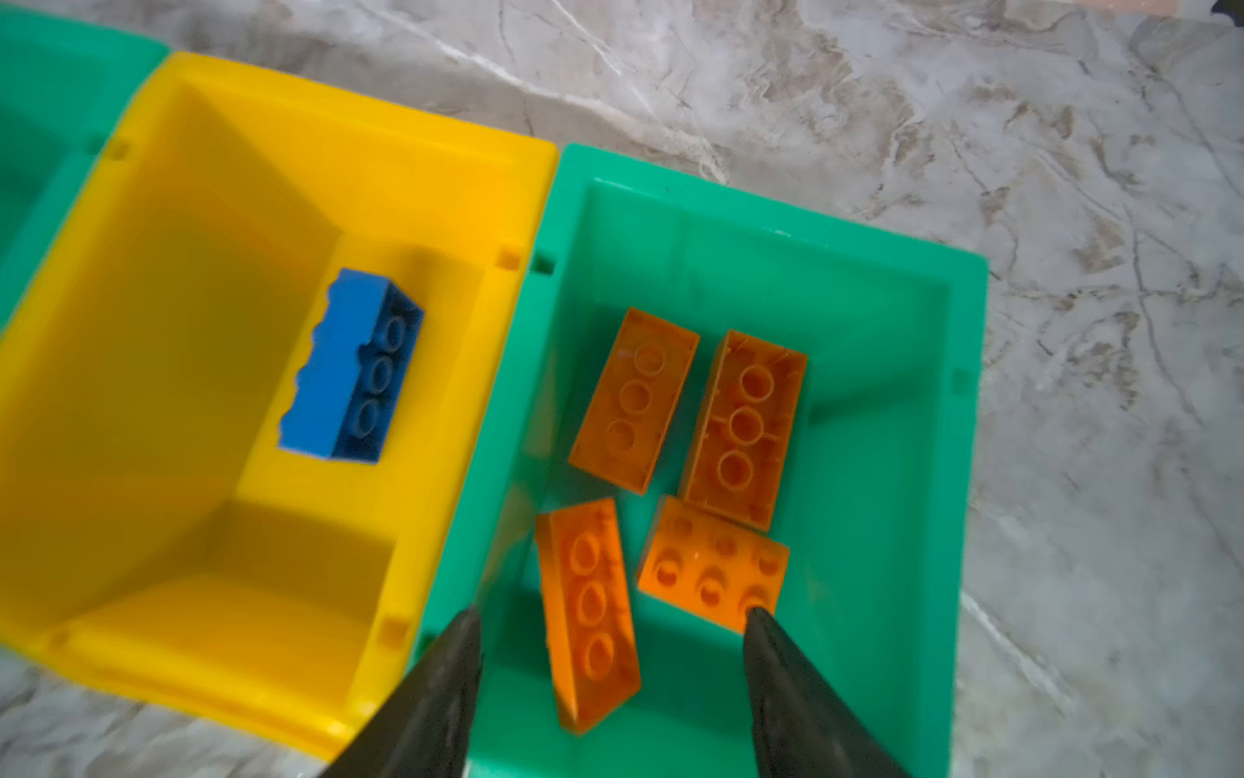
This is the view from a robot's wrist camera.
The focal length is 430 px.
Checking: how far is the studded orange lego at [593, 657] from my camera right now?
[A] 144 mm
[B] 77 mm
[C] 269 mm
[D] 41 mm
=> A
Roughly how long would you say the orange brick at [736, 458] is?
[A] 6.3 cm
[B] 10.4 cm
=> A
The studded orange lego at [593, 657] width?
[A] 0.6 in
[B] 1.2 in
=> B
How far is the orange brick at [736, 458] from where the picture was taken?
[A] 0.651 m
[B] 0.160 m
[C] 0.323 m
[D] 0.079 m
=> B
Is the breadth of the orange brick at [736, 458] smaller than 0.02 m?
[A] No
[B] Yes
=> A
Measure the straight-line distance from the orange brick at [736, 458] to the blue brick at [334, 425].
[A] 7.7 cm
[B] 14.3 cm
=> B
